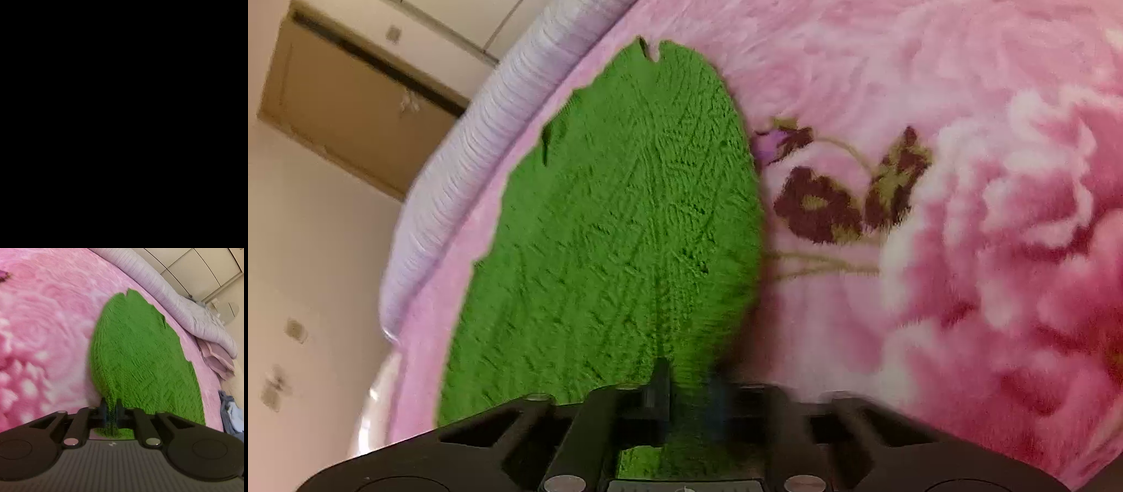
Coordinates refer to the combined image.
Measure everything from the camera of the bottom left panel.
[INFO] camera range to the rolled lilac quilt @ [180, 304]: 74.5 cm
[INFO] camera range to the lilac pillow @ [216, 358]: 90.8 cm
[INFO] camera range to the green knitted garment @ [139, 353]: 25.6 cm
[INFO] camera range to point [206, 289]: 166.9 cm
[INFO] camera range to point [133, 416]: 9.8 cm
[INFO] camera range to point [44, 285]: 18.8 cm
